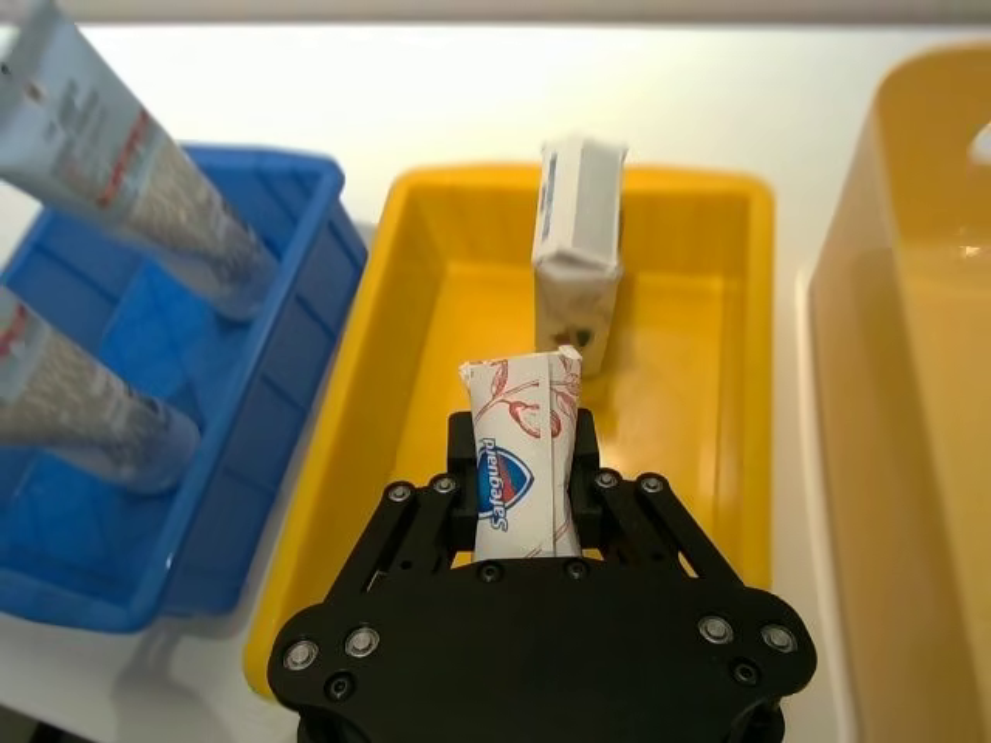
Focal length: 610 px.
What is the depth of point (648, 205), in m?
0.29
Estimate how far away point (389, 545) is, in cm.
14.3
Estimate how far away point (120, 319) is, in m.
0.40
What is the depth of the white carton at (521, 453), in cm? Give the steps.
True span ≈ 2.5 cm
Opposite edges: (476, 455), (573, 451)
Span in the image = sqrt((573 - 476)^2 + (455 - 451)^2) = 97 px
Depth = focal length * true span / span in the image = 610 * 2.5 / 97 = 15.7 cm
